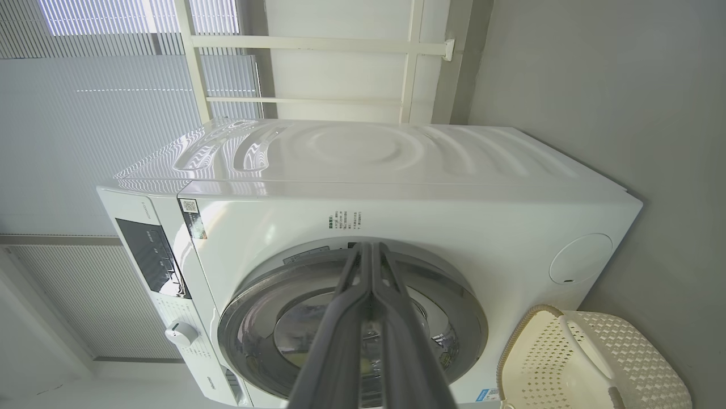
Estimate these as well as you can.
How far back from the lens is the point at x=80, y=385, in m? The point at x=80, y=385 sits about 1.665 metres away.
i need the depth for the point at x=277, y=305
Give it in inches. Depth: 16.8 inches.
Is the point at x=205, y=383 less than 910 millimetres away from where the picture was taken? yes
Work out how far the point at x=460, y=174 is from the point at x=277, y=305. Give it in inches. Best guess: 13.7 inches.
